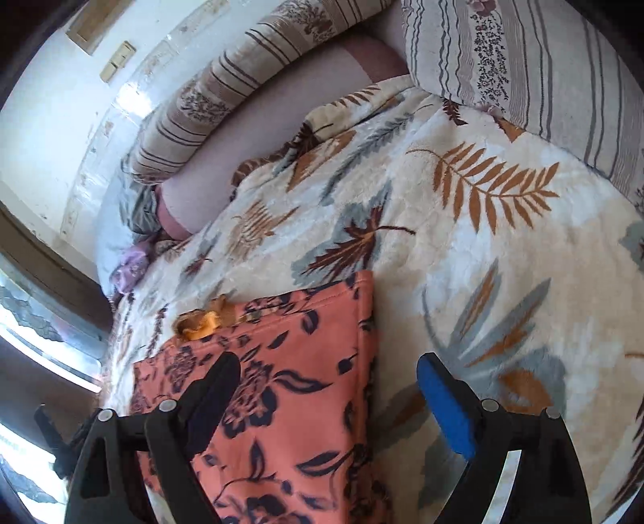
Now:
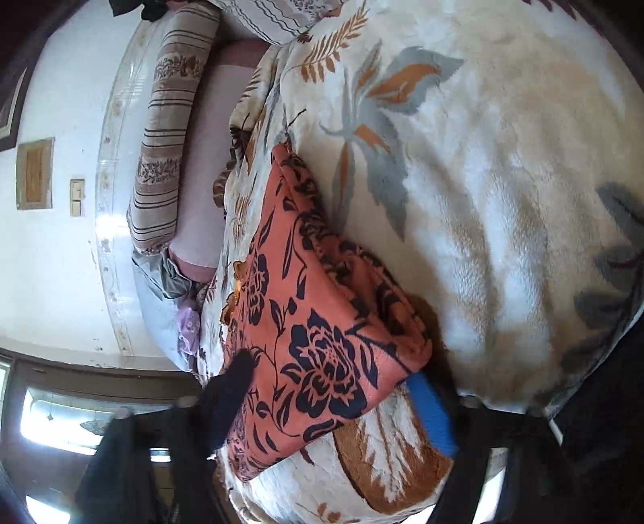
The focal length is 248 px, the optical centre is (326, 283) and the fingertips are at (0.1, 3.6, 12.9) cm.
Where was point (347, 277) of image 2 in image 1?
[364, 518]
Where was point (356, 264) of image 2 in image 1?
[377, 508]
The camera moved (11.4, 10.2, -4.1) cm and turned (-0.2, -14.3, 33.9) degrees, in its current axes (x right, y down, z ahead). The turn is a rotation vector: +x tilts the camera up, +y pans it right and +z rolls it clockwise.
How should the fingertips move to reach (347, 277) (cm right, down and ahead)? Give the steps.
Match in image 1: (364, 518)
Lens distortion: too large to triangulate
Depth ≈ 11.9 cm
Right of the camera = (x - centre x) * depth / focal length = (347 - 326) * 11.9 / 248 = 1.0 cm
Down from the camera = (y - centre y) * depth / focal length = (277 - 283) * 11.9 / 248 = -0.3 cm
Offset = (right, down, depth) - fingertips = (1.0, -0.3, 11.9) - (0.1, 3.6, 12.9) = (0.9, -3.9, -1.0) cm
Between the fingers? no
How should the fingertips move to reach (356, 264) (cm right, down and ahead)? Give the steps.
Match in image 1: (377, 508)
Lens distortion: too large to triangulate
Depth ≈ 12.4 cm
Right of the camera = (x - centre x) * depth / focal length = (356 - 326) * 12.4 / 248 = 1.5 cm
Down from the camera = (y - centre y) * depth / focal length = (264 - 283) * 12.4 / 248 = -0.9 cm
Offset = (right, down, depth) - fingertips = (1.5, -0.9, 12.4) - (0.1, 3.6, 12.9) = (1.4, -4.5, -0.5) cm
Between the fingers? no
